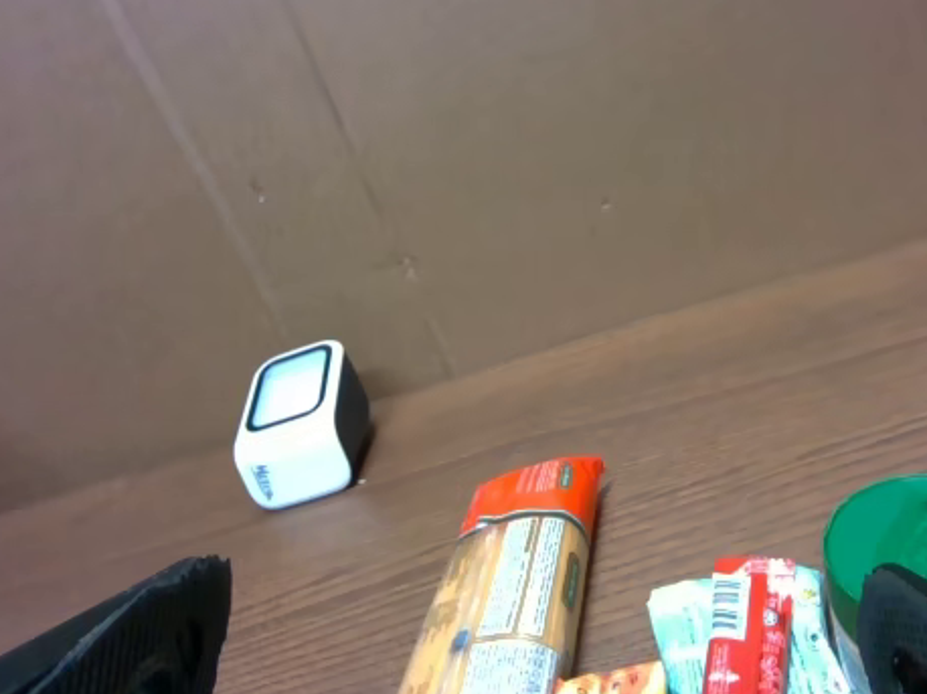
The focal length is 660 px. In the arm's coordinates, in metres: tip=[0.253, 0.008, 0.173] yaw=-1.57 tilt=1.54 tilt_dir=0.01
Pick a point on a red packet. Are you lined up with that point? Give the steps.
Red packet: at (743, 622)
Going straight down, the gripper lands: below the picture
Error right in the picture: about 0.029 m
Error up in the picture: about 0.112 m
Picture right, in the arm's axes = (cos(yaw), sin(yaw)) = (cos(-1.57), sin(-1.57)) = (0.001, -1.000)
Picture up, in the arm's axes = (-sin(yaw), cos(yaw)) = (1.000, 0.001)
Move = error right * picture right + error up * picture up = 0.029 * (0.001, -1.000) + 0.112 * (1.000, 0.001) = (0.112, -0.029) m
Goal = tip + move = (0.253, 0.008) + (0.112, -0.029) = (0.365, -0.021) m
Length of the move = sqrt(0.112^2 + (-0.029)^2) = 0.116 m
Lined up (within 0.02 m)? 0.116 >= 0.02, so no
